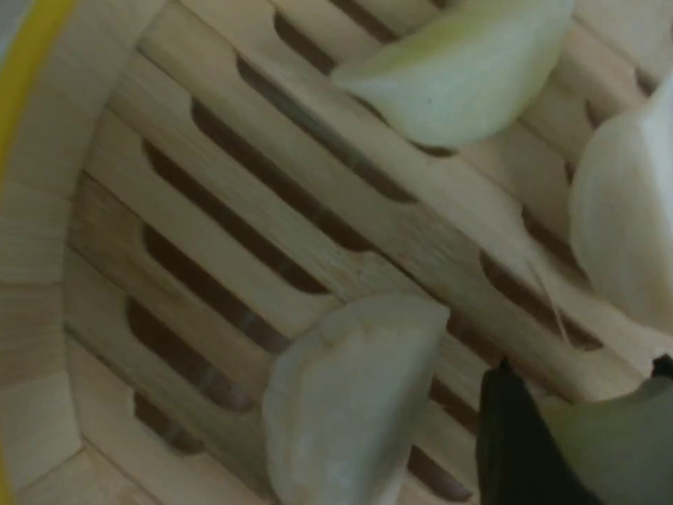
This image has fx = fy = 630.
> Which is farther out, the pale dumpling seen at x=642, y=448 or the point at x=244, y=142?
point at x=244, y=142
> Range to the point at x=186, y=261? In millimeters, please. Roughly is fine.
153
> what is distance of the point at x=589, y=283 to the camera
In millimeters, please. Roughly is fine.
148
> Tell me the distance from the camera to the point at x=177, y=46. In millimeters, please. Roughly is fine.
158
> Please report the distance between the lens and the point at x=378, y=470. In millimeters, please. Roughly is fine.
131
